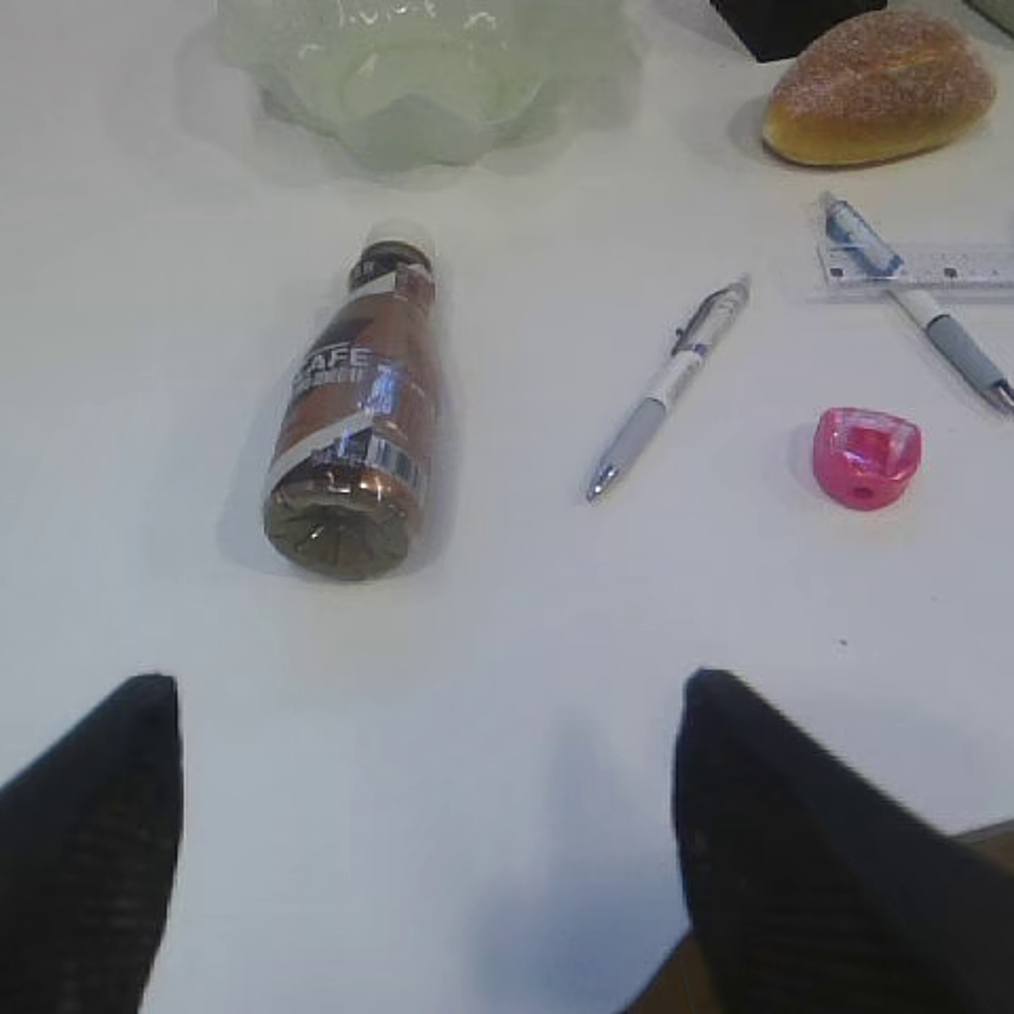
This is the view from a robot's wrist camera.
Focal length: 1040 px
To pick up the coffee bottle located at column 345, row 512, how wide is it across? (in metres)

Close to 0.055 metres.

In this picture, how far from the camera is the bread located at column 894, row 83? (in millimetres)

493 millimetres or so.

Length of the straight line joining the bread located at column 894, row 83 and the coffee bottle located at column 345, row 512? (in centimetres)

Close to 34.6 centimetres.

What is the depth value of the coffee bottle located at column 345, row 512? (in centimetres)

Its depth is about 35.8 centimetres.

